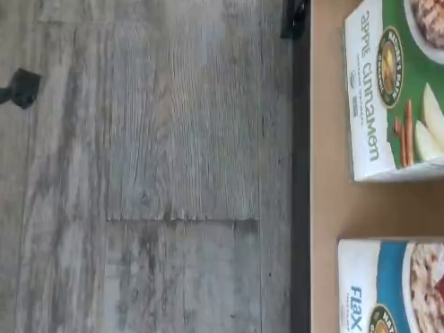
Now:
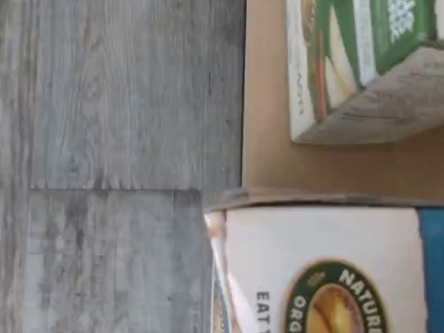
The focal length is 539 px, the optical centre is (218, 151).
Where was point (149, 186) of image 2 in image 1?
[212, 217]
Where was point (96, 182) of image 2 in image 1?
[165, 214]
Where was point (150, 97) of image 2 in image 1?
[211, 139]
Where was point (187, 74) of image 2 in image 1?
[242, 120]
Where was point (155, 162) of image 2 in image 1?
[217, 197]
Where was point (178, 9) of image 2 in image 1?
[233, 64]
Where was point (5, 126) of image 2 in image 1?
[84, 164]
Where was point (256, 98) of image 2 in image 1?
[321, 144]
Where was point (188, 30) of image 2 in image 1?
[243, 82]
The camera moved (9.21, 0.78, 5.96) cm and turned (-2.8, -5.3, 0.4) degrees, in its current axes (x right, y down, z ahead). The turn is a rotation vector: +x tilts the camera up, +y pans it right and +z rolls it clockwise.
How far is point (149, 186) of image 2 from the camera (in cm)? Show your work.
Same point in image 1: (212, 217)
Lens distortion: small
Corrected for the turn = (212, 217) rotated by (2.8, 5.3, -0.4) degrees = (262, 190)
Parallax in x = 262 − 149 = 113 px
Pixels from centre = 262 − 218 = 44 px
Depth = (focal length × move right − pixels from centre × move ahead) / parallax = (539 × 9.21 − 44 × 5.96) / 113 = (4964.19 − 262.24) / 113 = 4701.95 / 113 = 41.6 cm
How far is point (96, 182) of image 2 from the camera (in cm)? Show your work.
Same point in image 1: (165, 214)
Lens distortion: small
Corrected for the turn = (165, 214) rotated by (2.8, 5.3, -0.4) degrees = (216, 187)
Parallax in x = 216 − 96 = 120 px
Pixels from centre = 216 − 218 = -2 px
Depth = (focal length × move right − pixels from centre × move ahead) / parallax = (539 × 9.21 − (-2) × 5.96) / 120 = (4964.19 − (-11.92)) / 120 = 4976.11 / 120 = 41.5 cm
